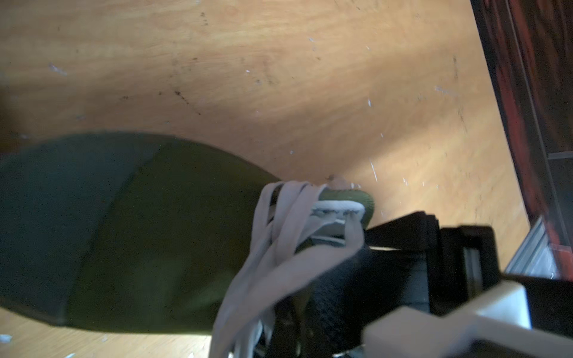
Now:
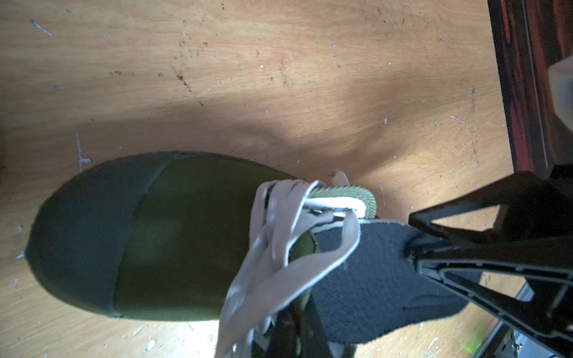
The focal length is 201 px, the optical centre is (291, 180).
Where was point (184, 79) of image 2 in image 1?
[181, 94]
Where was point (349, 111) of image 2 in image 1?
[333, 99]
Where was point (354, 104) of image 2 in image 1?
[338, 91]
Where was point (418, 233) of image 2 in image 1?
moved
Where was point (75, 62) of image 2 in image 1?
[89, 94]
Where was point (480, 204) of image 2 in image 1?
moved
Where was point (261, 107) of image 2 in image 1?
[252, 108]
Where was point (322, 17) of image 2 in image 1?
[297, 15]
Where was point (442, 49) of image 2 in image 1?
[418, 24]
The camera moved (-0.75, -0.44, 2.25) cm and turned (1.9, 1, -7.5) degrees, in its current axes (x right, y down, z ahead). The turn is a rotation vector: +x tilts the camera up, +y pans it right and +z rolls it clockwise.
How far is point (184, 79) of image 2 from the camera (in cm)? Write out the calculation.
Same point in image 1: (181, 94)
Lens distortion: small, but non-square pixels can throw off triangulation
Depth ≈ 15.8 cm
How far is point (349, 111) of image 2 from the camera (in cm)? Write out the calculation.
Same point in image 1: (333, 99)
Lens distortion: small
Corrected for the turn = (333, 99) rotated by (-1.9, -1, 7.5) degrees = (338, 113)
Disparity in x = 338 − 349 = -11 px
Pixels from centre = 338 − 291 = 47 px
Depth = (focal length × move right − pixels from centre × move ahead) ÷ disparity = (201 × (-0.75) − 47 × 2.25) ÷ (-11) = (-150.75 − 105.75) ÷ (-11) = -256.5 ÷ (-11) = 23.3 cm
